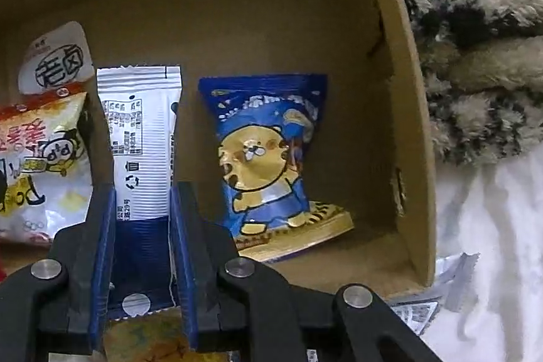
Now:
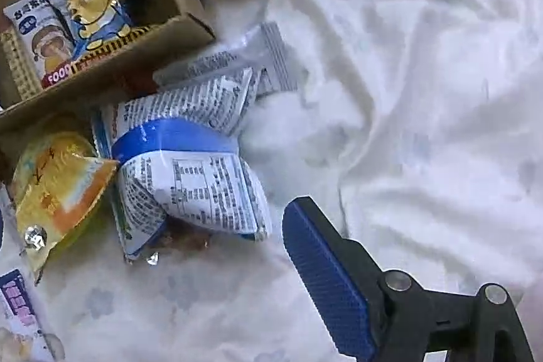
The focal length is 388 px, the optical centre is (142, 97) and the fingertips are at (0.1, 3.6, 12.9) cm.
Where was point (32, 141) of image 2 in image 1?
[152, 312]
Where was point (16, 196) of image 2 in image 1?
[112, 357]
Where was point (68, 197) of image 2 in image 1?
out of view
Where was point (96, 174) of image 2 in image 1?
out of view
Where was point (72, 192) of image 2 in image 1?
out of view
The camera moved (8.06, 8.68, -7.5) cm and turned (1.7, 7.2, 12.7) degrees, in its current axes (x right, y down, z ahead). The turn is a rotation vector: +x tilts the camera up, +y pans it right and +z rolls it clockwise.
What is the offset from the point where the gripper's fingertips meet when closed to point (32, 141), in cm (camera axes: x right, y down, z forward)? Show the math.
Match in image 1: (152, 312)
Lens distortion: too large to triangulate
Depth ≈ 25.7 cm
Right of the camera ≈ -7.5 cm
Down from the camera ≈ 3.0 cm
Offset = (right, down, depth) - fingertips = (-7.5, 3.0, 25.7) - (0.1, 3.6, 12.9) = (-7.6, -0.6, 12.8) cm
If I closed now, would that point be between the fingertips? no
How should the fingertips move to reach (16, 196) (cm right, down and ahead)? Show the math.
Match in image 1: (112, 357)
Lens distortion: too large to triangulate
Depth ≈ 25.2 cm
Right of the camera ≈ -8.7 cm
Down from the camera ≈ 6.8 cm
Offset = (right, down, depth) - fingertips = (-8.7, 6.8, 25.2) - (0.1, 3.6, 12.9) = (-8.8, 3.2, 12.3) cm
If I closed now, would that point be between the fingertips? no
